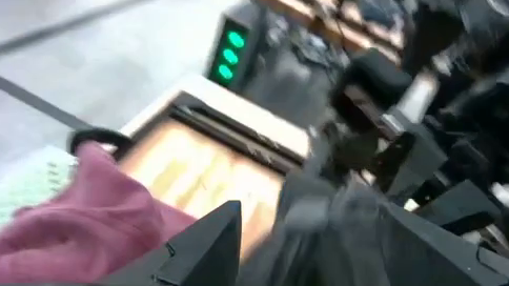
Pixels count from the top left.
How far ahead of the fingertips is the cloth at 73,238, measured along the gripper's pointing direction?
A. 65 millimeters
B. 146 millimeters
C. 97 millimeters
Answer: B. 146 millimeters
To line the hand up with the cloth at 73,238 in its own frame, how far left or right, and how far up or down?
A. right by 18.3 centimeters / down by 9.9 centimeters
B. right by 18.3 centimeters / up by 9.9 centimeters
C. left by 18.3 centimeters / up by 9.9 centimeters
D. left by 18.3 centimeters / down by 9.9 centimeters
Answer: D. left by 18.3 centimeters / down by 9.9 centimeters
